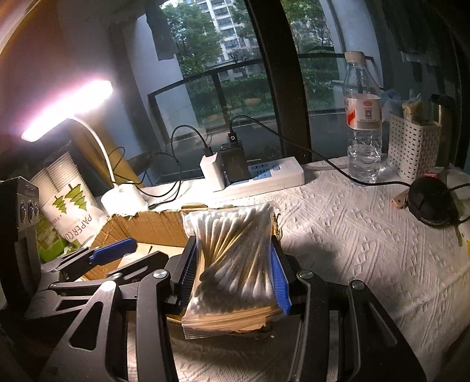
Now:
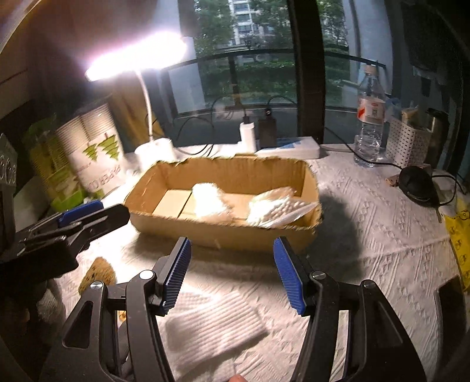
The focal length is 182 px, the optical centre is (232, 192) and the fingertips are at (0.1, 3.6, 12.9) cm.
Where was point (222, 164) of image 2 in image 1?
[171, 218]
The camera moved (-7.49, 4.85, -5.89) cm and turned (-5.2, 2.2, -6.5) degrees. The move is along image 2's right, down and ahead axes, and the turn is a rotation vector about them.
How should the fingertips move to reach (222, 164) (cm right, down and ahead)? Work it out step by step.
In image 1: (171, 218)
Lens distortion: small
Corrected for the turn = (171, 218) rotated by (5.2, -2.2, 6.5) degrees = (162, 194)
Parallax in x = 162 − 222 = -60 px
Pixels from centre = 162 − 232 = -70 px
Depth = (focal length × move right − pixels from centre × move ahead) ÷ parallax = (182 × (-7.49) − (-70) × (-5.89)) ÷ (-60) = (-1363.18 − 412.3) ÷ (-60) = -1775.48 ÷ (-60) = 29.6 cm
Right of the camera = (x − centre x) × depth ÷ focal length = (222 − 232) × 29.6 ÷ 182 = -1.6 cm
Down from the camera = (y − centre y) × depth ÷ focal length = (164 − 192) × 29.6 ÷ 182 = -4.6 cm
From the fingertips = (right, down, depth) − fingertips = (-1.6, -4.6, 29.6) − (0.1, 3.6, 12.9) = (-1.7, -8.2, 16.7) cm
Between the fingers? no
